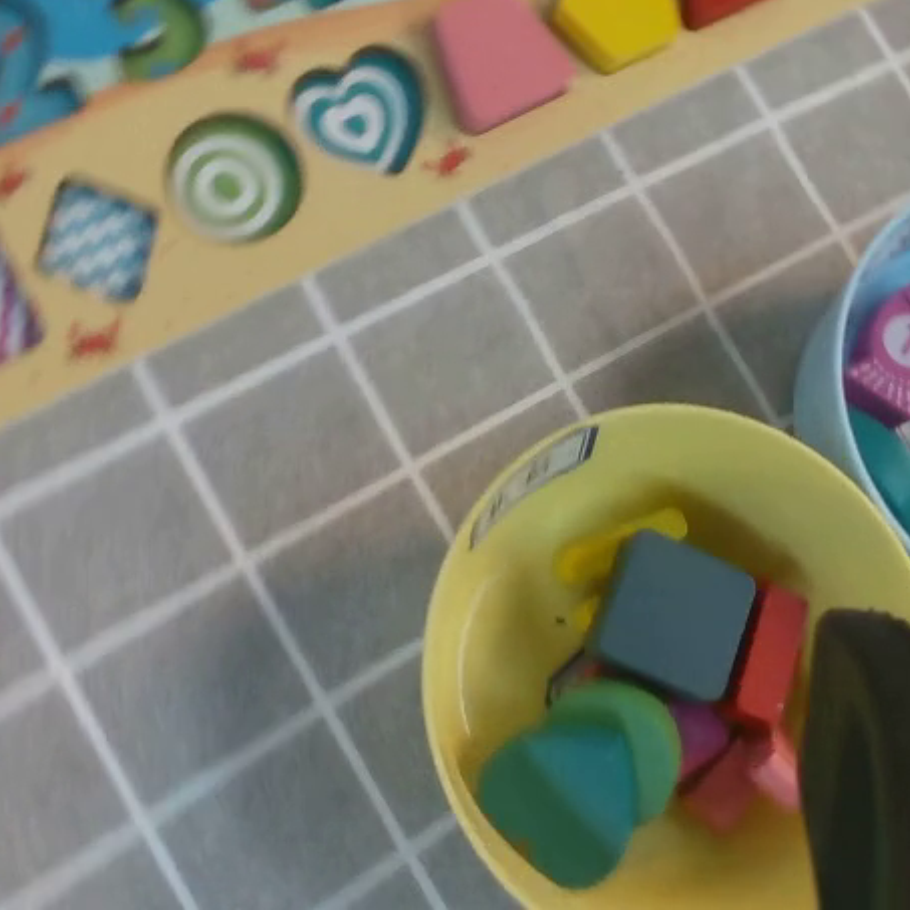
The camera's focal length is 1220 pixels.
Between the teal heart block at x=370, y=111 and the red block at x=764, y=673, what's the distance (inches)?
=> 6.8 in
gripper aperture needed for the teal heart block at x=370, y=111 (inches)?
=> 1.3 in
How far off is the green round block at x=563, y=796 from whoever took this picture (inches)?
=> 10.6 in
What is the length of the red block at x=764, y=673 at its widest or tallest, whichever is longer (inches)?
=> 1.3 in
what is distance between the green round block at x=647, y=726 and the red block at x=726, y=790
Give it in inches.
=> 1.3 in
